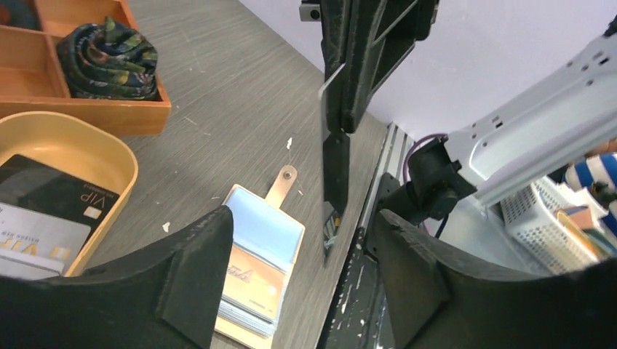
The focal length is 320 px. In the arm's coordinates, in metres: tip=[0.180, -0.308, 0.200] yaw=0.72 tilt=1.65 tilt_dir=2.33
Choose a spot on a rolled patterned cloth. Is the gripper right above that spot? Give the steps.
Rolled patterned cloth: at (110, 51)
Spot straight below the gripper: (189, 331)
Gap right in the picture: about -0.153 m
Gap up in the picture: about 0.201 m
Picture right, in the arm's axes = (cos(yaw), sin(yaw)) = (cos(0.72), sin(0.72)) = (0.752, 0.659)
Picture up, in the arm's axes = (-sin(yaw), cos(yaw)) = (-0.659, 0.752)
Move = gap right * picture right + gap up * picture up = -0.153 * (0.752, 0.659) + 0.201 * (-0.659, 0.752) = (-0.248, 0.050) m
New position = tip + move = (0.180, -0.308) + (-0.248, 0.050) = (-0.068, -0.258) m
Length of the move = sqrt((-0.248)^2 + 0.050^2) = 0.253 m
Lined up (within 0.02 m)? 0.253 >= 0.02, so no
